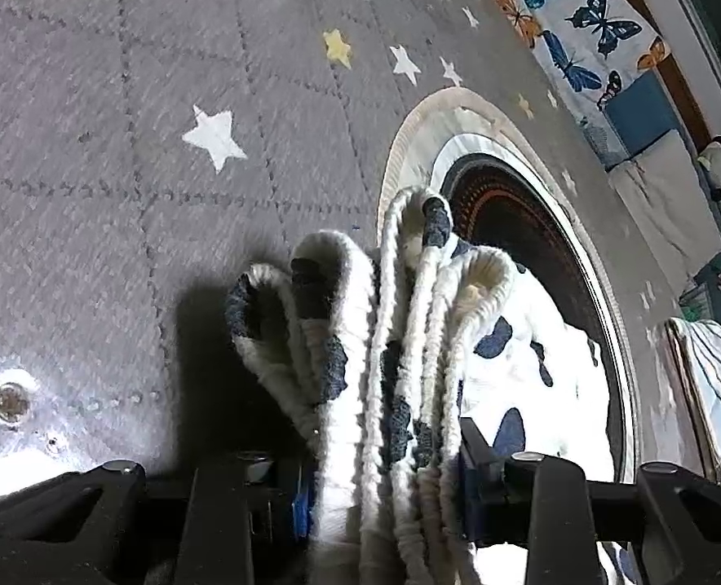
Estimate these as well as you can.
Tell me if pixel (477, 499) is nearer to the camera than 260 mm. Yes
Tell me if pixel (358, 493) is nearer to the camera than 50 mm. No
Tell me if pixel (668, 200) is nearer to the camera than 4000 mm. Yes
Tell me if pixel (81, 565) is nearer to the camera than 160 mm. Yes
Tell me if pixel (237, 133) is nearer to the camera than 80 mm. No
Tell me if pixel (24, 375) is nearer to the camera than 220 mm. Yes
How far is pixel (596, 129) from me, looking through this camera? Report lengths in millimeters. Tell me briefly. It's 1965 mm away.
